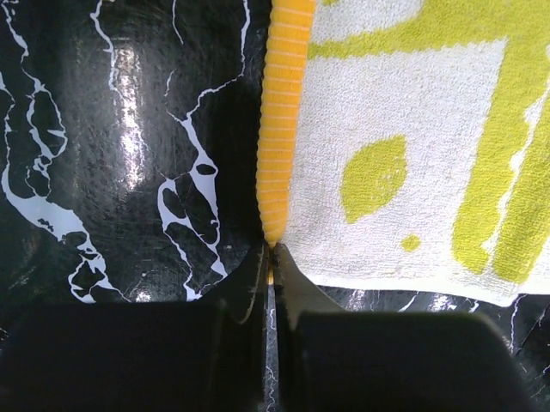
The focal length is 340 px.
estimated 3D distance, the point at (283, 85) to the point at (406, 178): 2.7 in.
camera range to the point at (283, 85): 4.6 in.
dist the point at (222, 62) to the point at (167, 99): 0.9 in.
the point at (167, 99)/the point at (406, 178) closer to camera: The point at (167, 99).
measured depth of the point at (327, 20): 4.4 in.
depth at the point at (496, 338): 1.3 in.
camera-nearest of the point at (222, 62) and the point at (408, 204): The point at (222, 62).
